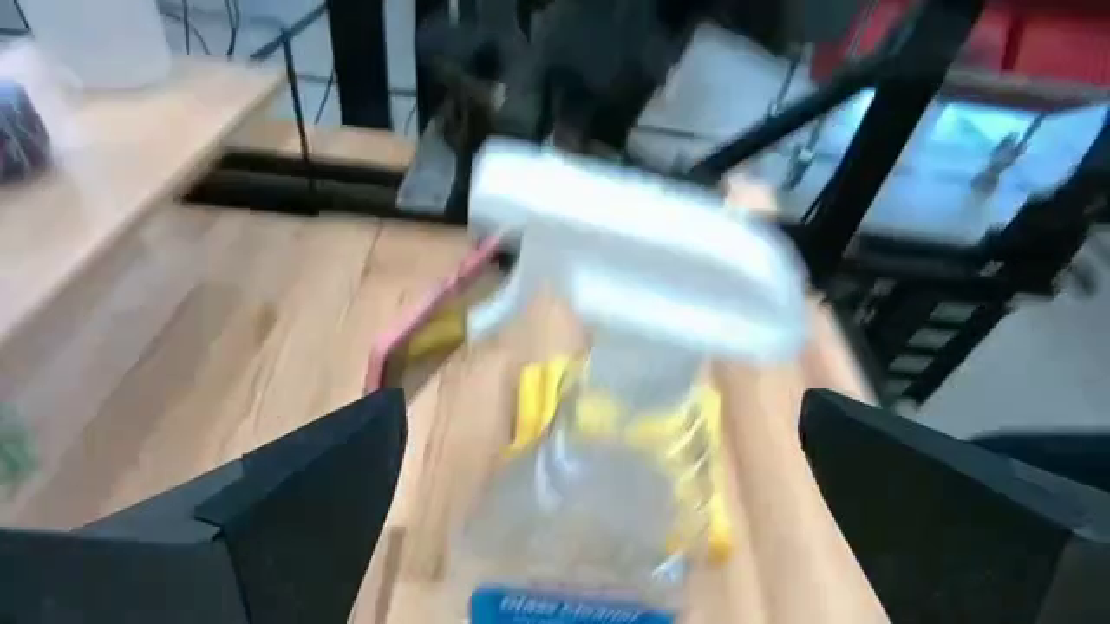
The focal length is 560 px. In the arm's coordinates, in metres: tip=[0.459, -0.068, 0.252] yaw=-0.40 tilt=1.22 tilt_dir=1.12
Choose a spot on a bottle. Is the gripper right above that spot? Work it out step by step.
Bottle: at (606, 363)
Going straight down, the gripper lands: below the image
Error right in the image ≈ 0.008 m
Error up in the image ≈ 0.049 m
Image right, in the arm's axes = (cos(yaw), sin(yaw)) = (cos(-0.40), sin(-0.40)) = (0.921, -0.389)
Image up, in the arm's axes = (-sin(yaw), cos(yaw)) = (0.389, 0.921)
Move = error right * image right + error up * image up = 0.008 * (0.921, -0.389) + 0.049 * (0.389, 0.921) = (0.026, 0.042) m
New position = tip + move = (0.459, -0.068) + (0.026, 0.042) = (0.485, -0.026) m
Length of the move = sqrt(0.026^2 + 0.042^2) = 0.049 m
Lined up (within 0.02 m)? 0.049 >= 0.02, so no
